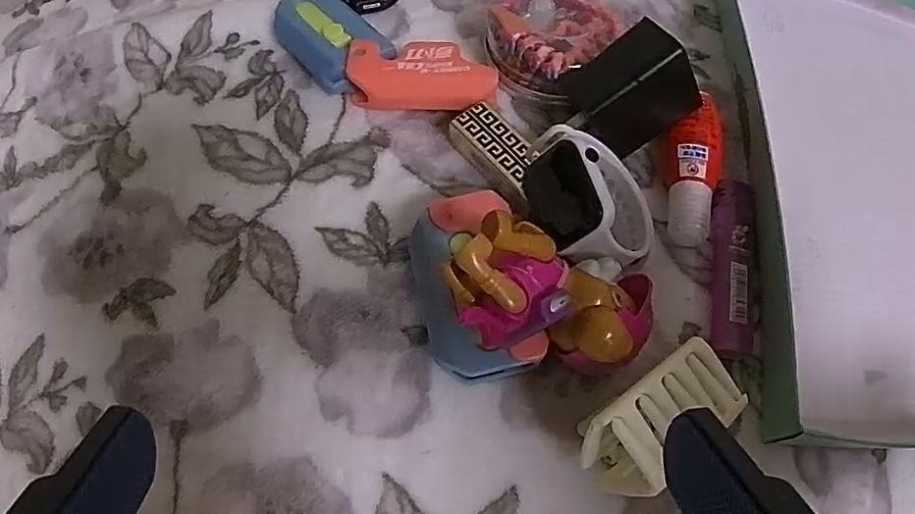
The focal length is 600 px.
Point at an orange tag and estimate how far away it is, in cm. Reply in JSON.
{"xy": [424, 72], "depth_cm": 26.5}
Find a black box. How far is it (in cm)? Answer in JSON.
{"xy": [634, 85], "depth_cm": 22.8}
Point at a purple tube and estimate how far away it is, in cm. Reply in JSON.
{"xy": [732, 269], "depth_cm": 22.5}
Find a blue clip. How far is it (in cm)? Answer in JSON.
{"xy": [315, 26], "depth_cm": 29.1}
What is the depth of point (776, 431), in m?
0.191
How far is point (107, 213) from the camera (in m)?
0.267
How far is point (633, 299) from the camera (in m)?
0.204
